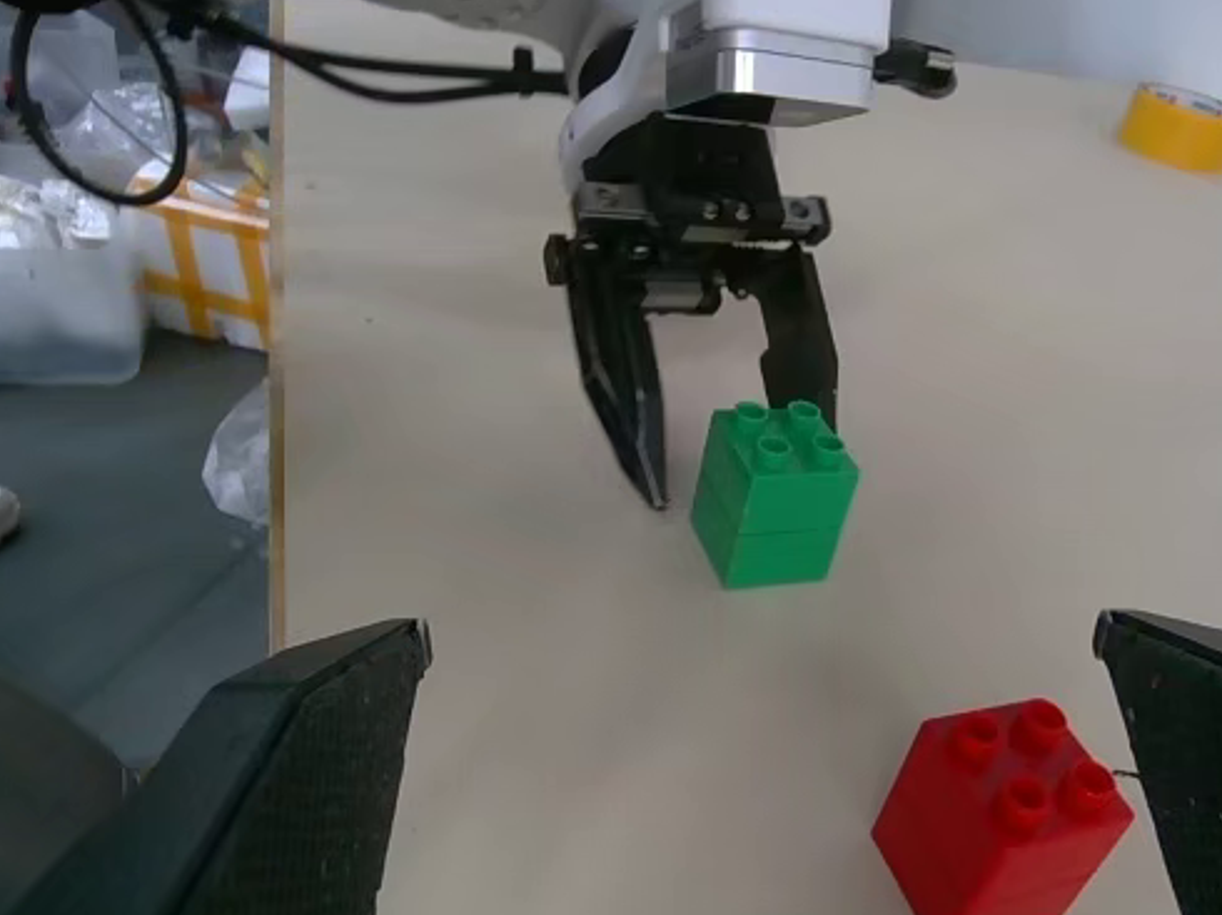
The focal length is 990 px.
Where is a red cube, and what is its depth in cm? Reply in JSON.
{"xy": [1001, 819], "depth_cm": 17.1}
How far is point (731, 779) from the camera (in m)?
0.214
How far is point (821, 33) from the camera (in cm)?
19.9
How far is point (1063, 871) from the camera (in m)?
0.180
